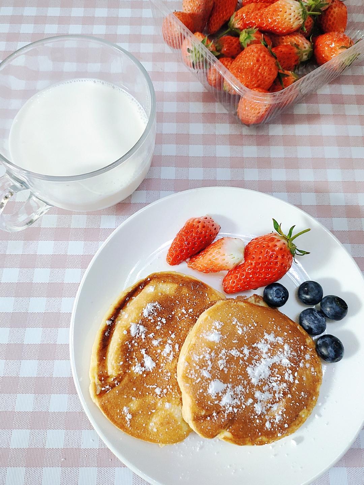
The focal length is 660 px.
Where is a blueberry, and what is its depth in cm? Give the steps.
Location: (312, 321)
Opposite edges: (301, 311), (324, 331)
Size in the image = sqrt((324 - 301)**2 + (331 - 311)**2) = 30 px
Real size ~ 1.7 cm
Depth = focal length * real size / size in the image = 660 * 1.7 / 30 = 37.4 cm
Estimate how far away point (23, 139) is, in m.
0.392
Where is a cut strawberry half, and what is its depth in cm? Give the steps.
Location: (219, 256)
Opposite edges: (188, 267), (244, 246)
Size in the image = sqrt((244 - 188)**2 + (267 - 246)**2) = 60 px
Real size ~ 3.5 cm
Depth = focal length * real size / size in the image = 660 * 3.5 / 60 = 38.5 cm
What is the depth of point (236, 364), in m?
0.366
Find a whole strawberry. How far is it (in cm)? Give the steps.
Location: (264, 261)
Opposite edges: (225, 292), (308, 229)
Size in the image = sqrt((308 - 225)**2 + (292 - 229)**2) = 104 px
Real size ~ 6.1 cm
Depth = focal length * real size / size in the image = 660 * 6.1 / 104 = 38.7 cm
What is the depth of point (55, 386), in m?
0.393
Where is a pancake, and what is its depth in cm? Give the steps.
Location: (146, 354)
Opposite edges: (129, 433), (168, 271)
Size in the image = sqrt((168 - 129)**2 + (433 - 271)**2) = 167 px
Real size ~ 9.4 cm
Depth = focal length * real size / size in the image = 660 * 9.4 / 167 = 37.1 cm
